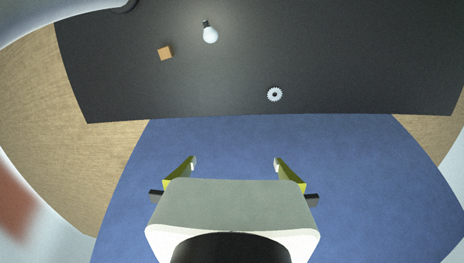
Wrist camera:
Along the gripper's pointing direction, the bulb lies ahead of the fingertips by 230 millimetres.
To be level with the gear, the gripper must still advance 304 millimetres.
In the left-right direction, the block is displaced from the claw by 157 millimetres left.
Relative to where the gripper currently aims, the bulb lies 57 millimetres left and 162 millimetres up.
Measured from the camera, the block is 365 millimetres away.
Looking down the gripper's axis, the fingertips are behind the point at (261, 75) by 298 millimetres.
